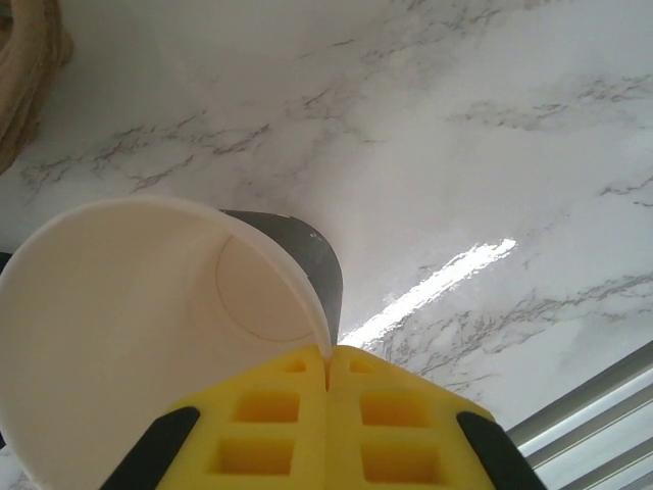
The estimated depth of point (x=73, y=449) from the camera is 11 cm.
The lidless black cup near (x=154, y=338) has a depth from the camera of 14 cm.
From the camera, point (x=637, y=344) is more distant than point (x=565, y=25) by 3 cm.
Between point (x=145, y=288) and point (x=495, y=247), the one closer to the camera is point (x=145, y=288).
